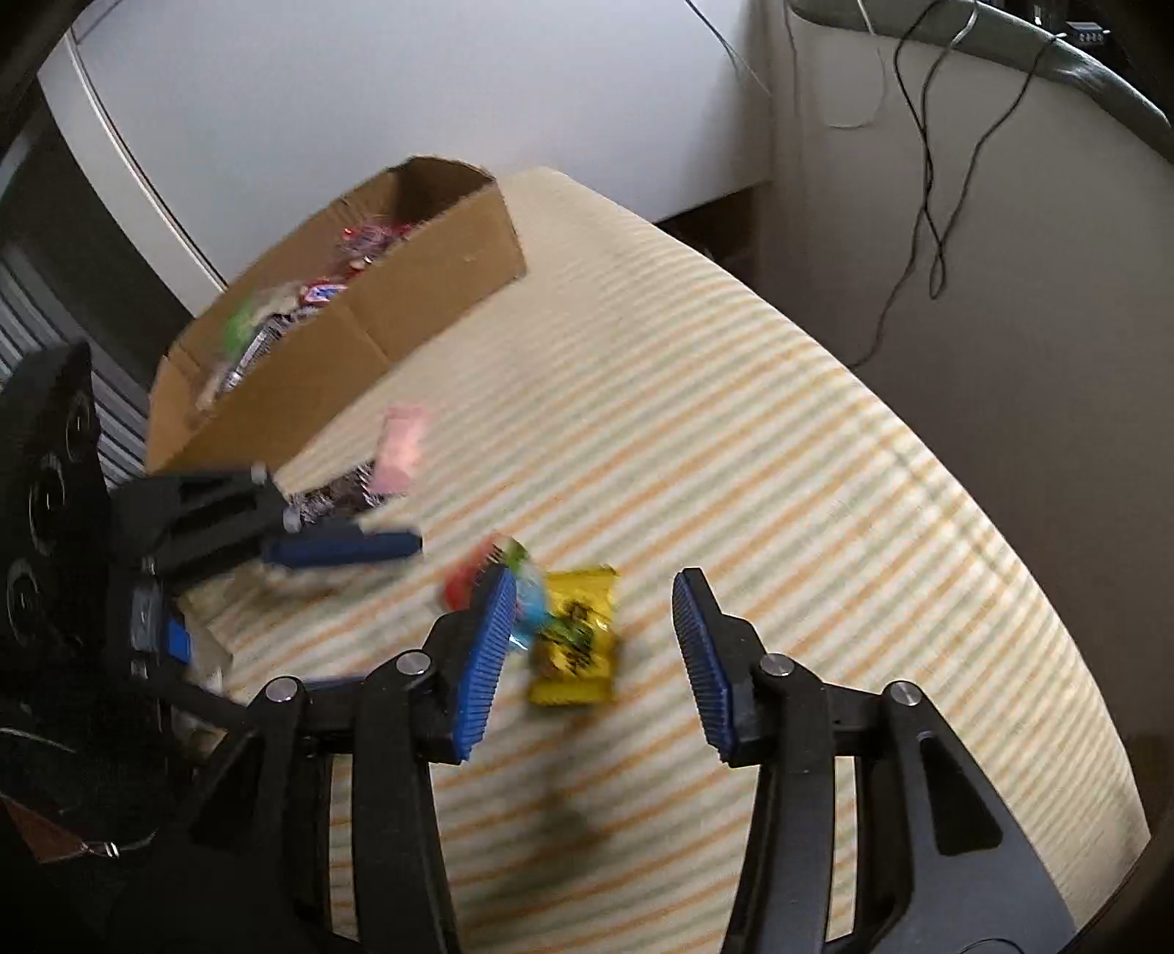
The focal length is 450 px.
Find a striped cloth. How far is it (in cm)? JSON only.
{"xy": [629, 412], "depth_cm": 18.2}
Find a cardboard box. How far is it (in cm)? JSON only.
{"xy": [467, 253], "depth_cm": 21.3}
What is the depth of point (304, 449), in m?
0.219
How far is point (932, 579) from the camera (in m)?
0.120
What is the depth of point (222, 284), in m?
0.279
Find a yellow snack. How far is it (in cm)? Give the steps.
Pixel: (577, 641)
Edges: (537, 634), (614, 637)
Size in pixels = √((614 − 537)² + (637 − 634)²) = 77 px
Real size ≈ 2.4 cm
Depth = focal length × real size / size in pixels = 450 × 2.4 / 77 = 14.0 cm
